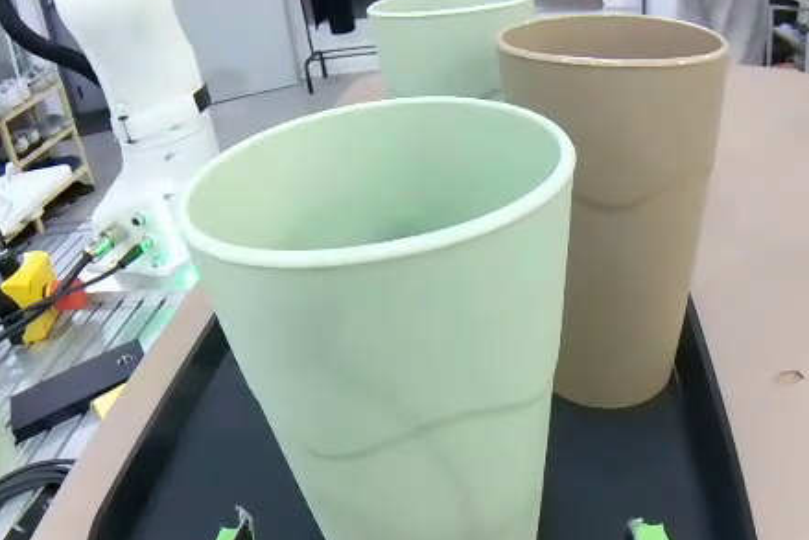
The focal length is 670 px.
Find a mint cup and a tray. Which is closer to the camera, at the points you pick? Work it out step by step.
Mint cup: pixel (378, 356), depth ≈ 11.9 cm
Tray: pixel (656, 459), depth ≈ 26.5 cm
Compare the depths: 11.9 < 26.5
Closer to the camera: mint cup
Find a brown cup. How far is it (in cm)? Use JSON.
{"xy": [633, 85], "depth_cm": 18.9}
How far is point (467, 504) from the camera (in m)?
0.157
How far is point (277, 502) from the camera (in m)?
0.269
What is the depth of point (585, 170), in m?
0.215
